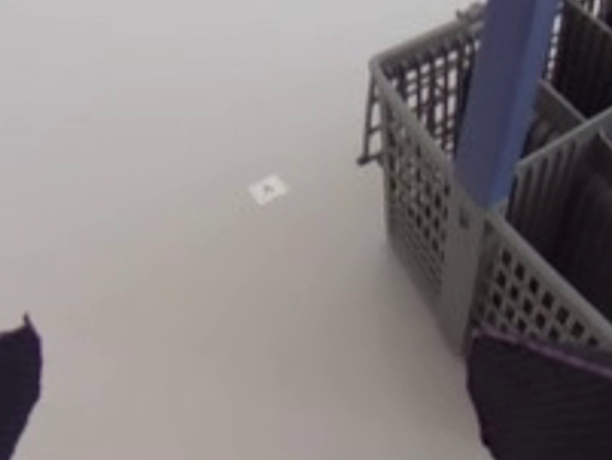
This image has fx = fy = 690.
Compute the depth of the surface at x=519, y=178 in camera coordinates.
approx. 9.0 in
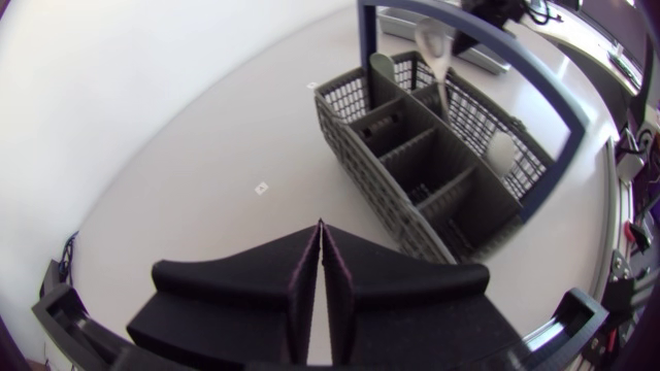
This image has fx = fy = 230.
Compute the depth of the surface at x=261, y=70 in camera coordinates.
approx. 20.8 in
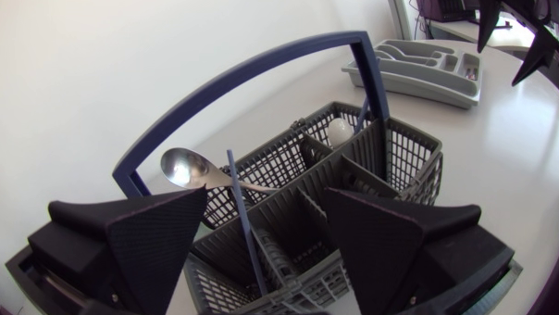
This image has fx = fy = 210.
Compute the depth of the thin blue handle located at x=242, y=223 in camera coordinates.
approx. 6.2 in
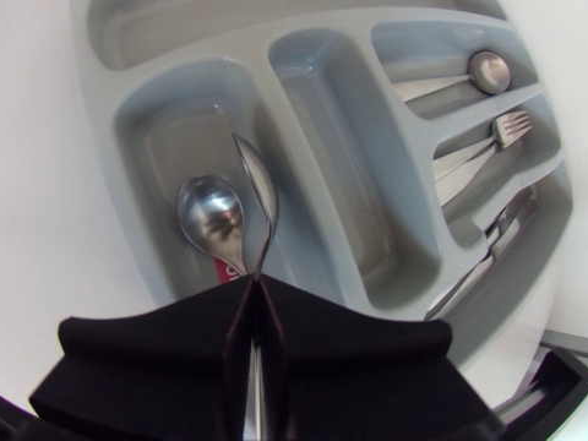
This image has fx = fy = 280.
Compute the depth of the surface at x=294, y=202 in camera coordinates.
approx. 4.2 in
